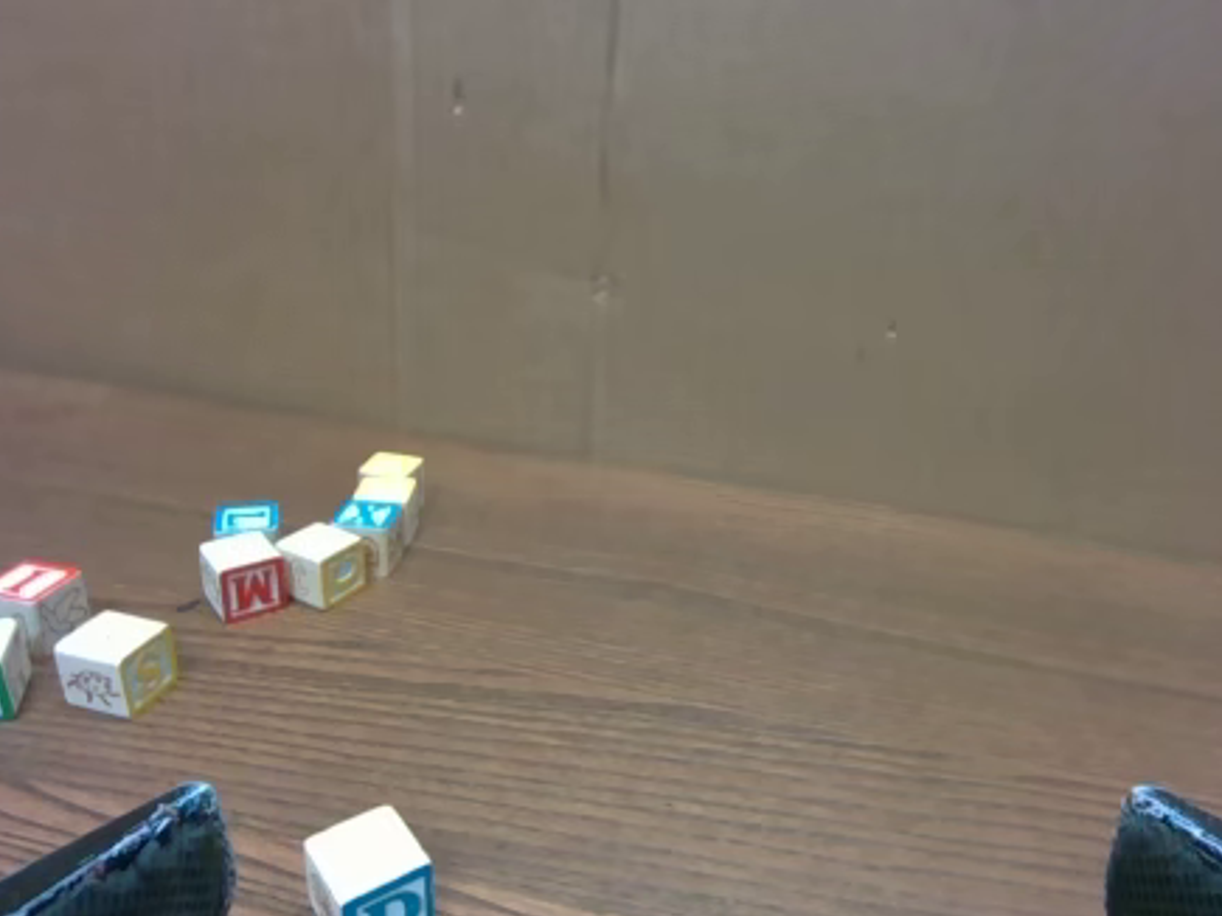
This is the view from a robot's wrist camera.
Operator: How wide must the gripper open to fit around the red-and-white block at (x=242, y=560), in cm? Answer in JSON.
Robot: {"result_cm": 3.8}
Operator: Check whether the width of the yellow-faced cube at (x=324, y=552) is under 2cm. Answer in JSON.
Robot: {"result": false}
Operator: Order the small cube at (x=369, y=866) and the red-and-white block at (x=242, y=560) by distance to the camera: which is closest? Answer in JSON.
Robot: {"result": "small cube"}
Operator: How far apart are the red-and-white block at (x=242, y=560) and the yellow-faced cube at (x=324, y=552) in real space, point to point, in cm? Answer in JSON.
Robot: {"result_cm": 3.7}
